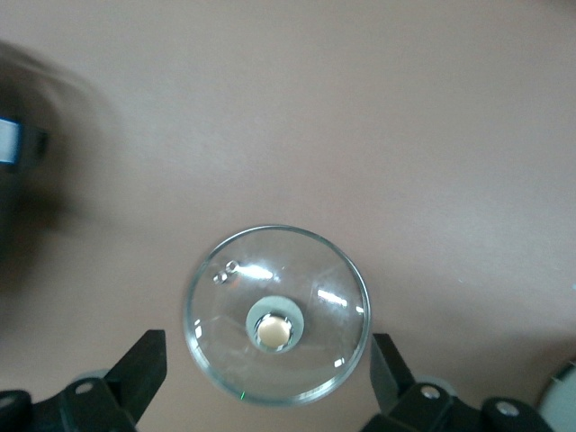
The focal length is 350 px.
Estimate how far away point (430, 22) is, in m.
0.443
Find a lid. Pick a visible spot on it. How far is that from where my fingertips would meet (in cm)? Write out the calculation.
Where the fingertips would meet: at (268, 351), depth ≈ 16.4 cm
Lid: at (320, 270), depth ≈ 45.3 cm
Ahead = object depth - fingertip depth = 45.3 - 16.4 = 28.9 cm
Right of the fingertips ≈ 4.9 cm
Down from the fingertips ≈ 0.3 cm
Straight-line distance = √(ahead² + right² + down²) = √(28.9² + 4.9² + 0.3²) = 29.3 cm
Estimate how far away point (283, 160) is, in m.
0.449
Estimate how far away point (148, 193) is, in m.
0.449
